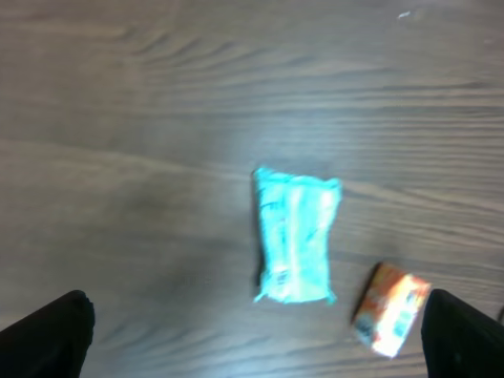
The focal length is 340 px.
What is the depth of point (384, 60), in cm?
34.7
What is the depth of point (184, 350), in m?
0.33
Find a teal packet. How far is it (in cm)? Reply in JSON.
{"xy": [298, 198], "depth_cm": 30.9}
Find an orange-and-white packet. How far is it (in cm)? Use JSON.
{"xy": [397, 293], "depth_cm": 29.9}
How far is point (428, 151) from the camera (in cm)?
35.1
